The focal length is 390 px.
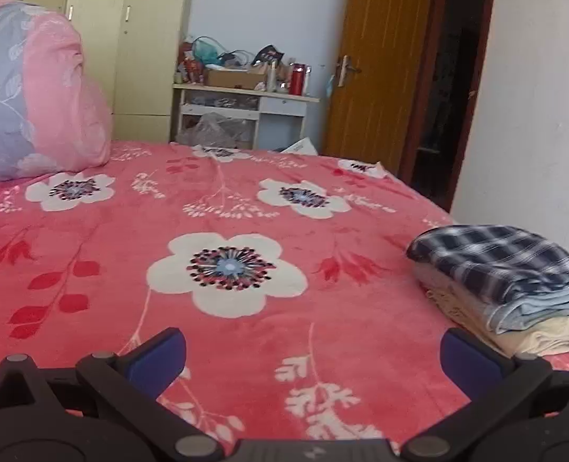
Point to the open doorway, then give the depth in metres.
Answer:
(457, 64), 2.874 metres

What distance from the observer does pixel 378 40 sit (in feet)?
7.489

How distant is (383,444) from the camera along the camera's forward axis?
6.0 cm

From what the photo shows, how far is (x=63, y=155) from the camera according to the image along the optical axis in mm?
888

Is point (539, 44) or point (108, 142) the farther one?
point (539, 44)

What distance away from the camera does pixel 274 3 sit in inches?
91.72

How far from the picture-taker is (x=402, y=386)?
0.394 meters

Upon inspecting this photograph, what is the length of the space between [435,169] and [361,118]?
1.019m

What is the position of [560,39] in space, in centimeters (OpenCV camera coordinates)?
(119.5, -86.3, 125.8)

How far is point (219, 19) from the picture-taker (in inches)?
91.05

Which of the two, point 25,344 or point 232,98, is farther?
point 232,98

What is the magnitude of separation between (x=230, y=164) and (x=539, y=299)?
0.946 metres

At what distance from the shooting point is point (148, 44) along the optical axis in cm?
196.1

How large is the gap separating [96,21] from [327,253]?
2.022m

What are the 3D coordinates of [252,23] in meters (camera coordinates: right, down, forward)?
(-0.230, -1.381, 2.364)

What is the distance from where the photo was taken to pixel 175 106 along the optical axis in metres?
2.202

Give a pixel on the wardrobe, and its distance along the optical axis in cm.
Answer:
(115, 21), 185.9 cm

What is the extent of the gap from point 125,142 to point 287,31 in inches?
62.03

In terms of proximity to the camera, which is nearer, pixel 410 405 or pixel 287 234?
pixel 410 405
